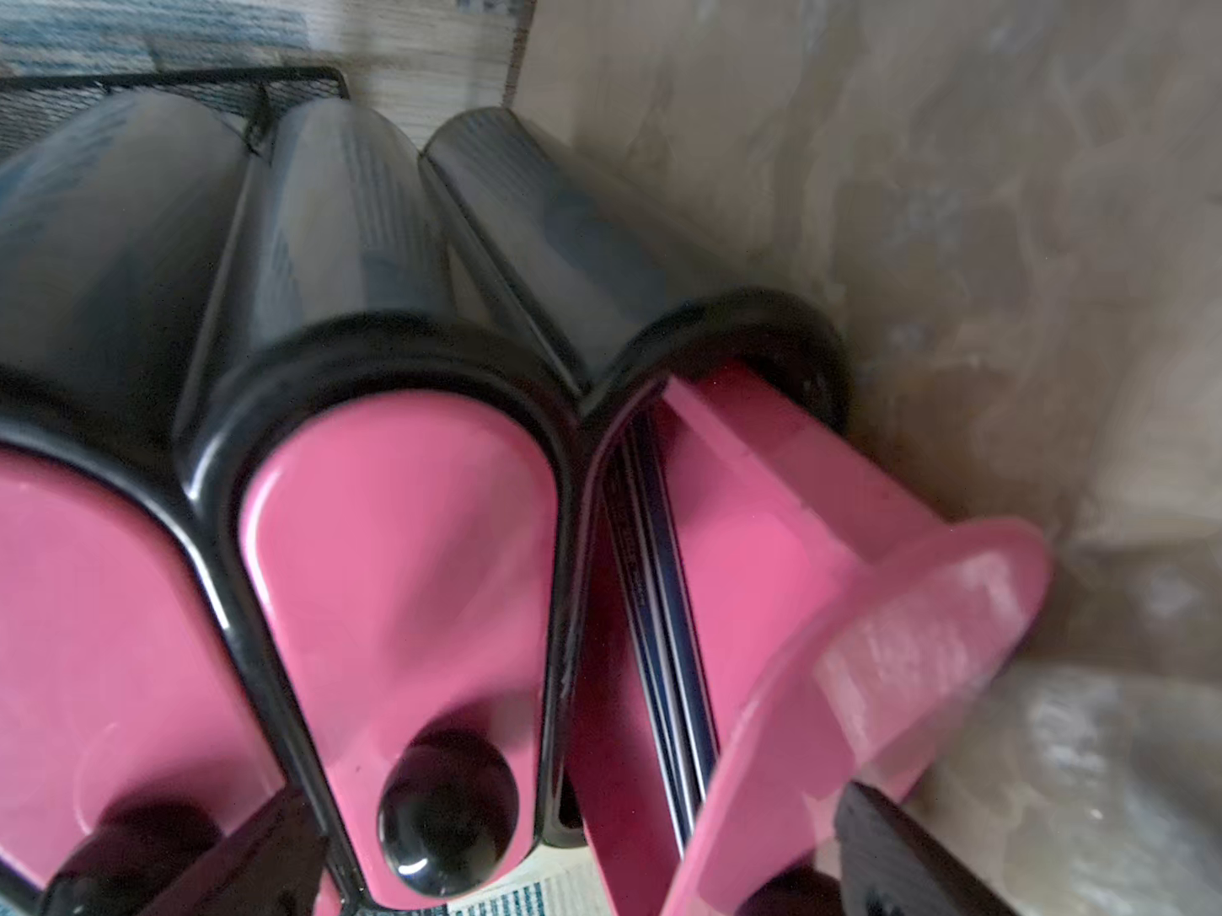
The shiny black ball knob @ [447, 812] is approximately 27 mm in width.
The shiny black ball knob @ [447, 812] is at a depth of 109 mm.
